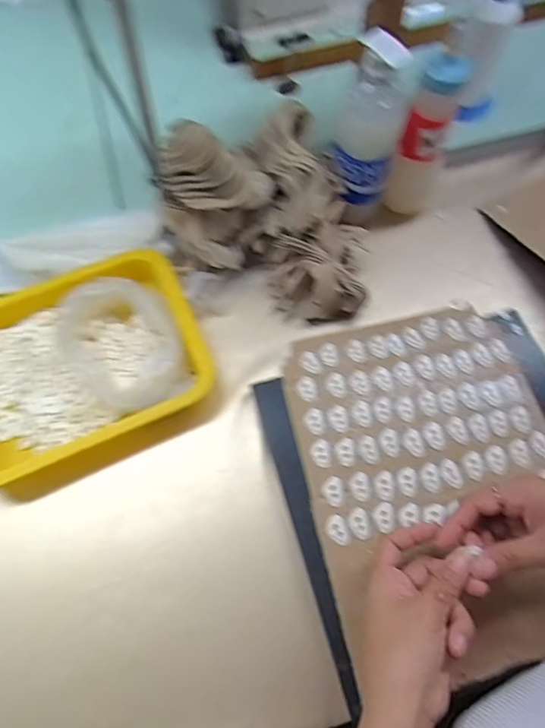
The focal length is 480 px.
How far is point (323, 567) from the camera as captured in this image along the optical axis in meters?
0.415

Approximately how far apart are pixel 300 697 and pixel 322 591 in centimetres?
8.1

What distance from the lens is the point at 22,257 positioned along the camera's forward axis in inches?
20.07

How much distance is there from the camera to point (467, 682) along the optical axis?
1.225 ft

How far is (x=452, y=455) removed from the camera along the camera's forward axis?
1.468ft

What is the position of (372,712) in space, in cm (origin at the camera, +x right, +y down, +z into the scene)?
(6.2, 21.7, 29.7)

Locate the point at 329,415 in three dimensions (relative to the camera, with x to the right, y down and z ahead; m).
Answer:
(0.055, 0.050, 0.463)

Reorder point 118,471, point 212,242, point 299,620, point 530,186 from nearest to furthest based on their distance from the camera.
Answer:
point 299,620
point 118,471
point 212,242
point 530,186

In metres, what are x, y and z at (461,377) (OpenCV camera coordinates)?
(0.190, 0.013, 0.480)

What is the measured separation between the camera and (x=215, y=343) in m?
0.513

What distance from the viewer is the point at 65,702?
0.402 m

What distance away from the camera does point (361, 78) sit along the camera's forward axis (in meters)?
0.451

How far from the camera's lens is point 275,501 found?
45.4cm

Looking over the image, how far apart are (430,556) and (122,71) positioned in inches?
20.39

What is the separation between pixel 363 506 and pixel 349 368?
13.6 centimetres

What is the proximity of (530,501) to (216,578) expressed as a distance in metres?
0.273

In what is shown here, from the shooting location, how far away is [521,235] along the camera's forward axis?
22.01 inches

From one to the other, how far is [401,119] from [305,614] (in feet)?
1.586

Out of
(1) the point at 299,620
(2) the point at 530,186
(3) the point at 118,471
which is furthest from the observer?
(2) the point at 530,186

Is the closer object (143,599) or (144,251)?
(143,599)

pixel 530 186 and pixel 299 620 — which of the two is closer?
pixel 299 620

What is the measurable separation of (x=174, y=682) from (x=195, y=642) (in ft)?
0.112

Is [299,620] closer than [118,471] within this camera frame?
Yes
